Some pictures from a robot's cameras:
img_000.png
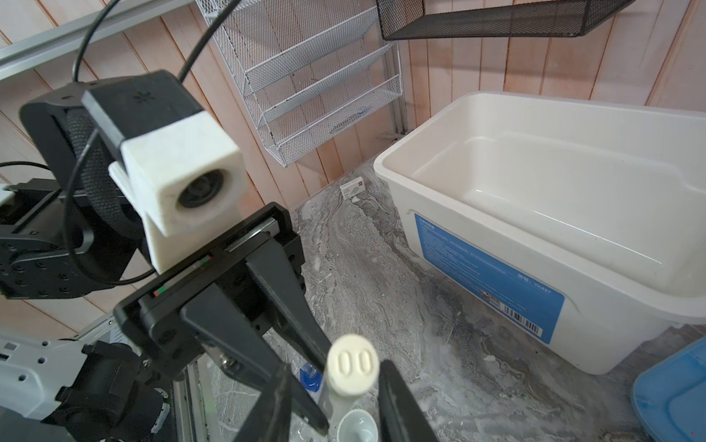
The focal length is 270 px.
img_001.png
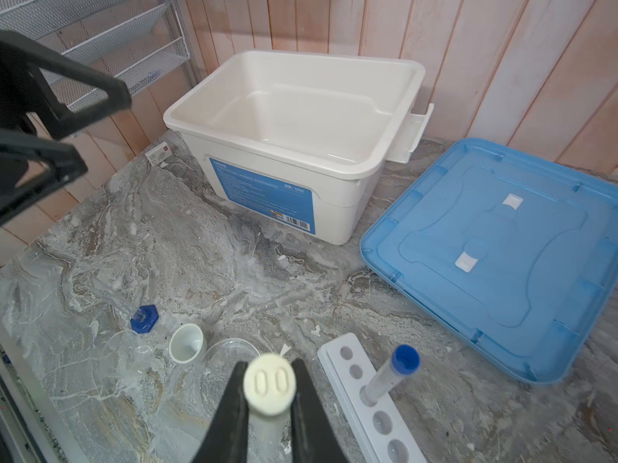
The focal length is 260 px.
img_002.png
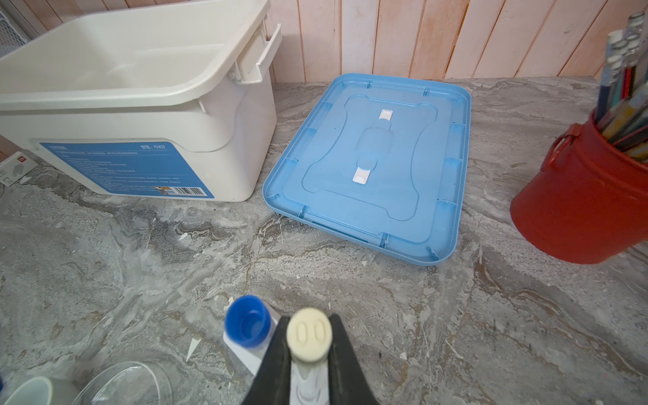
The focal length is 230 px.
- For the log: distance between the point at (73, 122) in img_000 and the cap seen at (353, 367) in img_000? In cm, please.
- 18 centimetres.
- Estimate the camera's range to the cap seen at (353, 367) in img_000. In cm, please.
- 8 centimetres.
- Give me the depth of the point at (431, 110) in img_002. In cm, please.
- 39 centimetres.
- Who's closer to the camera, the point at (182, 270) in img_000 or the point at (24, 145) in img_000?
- The point at (182, 270) in img_000.
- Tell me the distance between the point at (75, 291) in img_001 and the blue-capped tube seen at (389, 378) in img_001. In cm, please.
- 50 centimetres.
